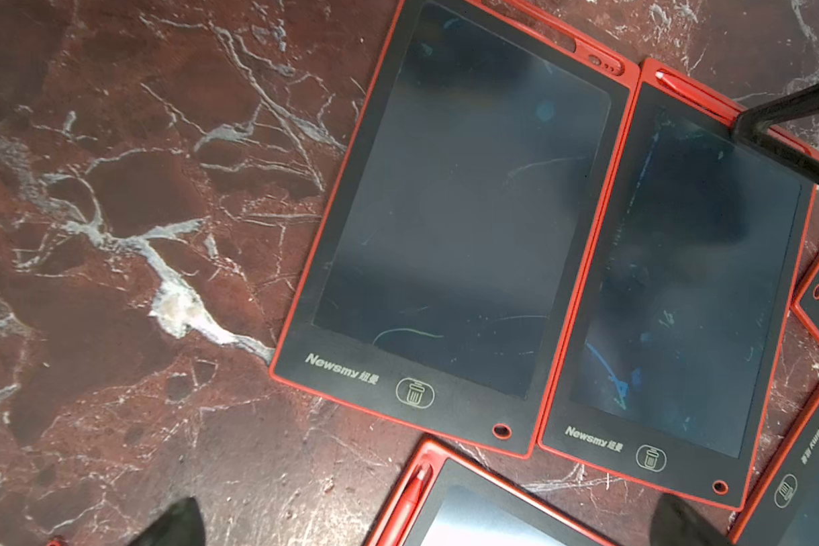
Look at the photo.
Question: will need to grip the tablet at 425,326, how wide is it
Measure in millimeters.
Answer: About 141 mm

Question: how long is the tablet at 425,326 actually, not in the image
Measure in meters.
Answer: About 0.225 m

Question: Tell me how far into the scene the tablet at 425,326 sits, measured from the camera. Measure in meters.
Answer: About 0.233 m

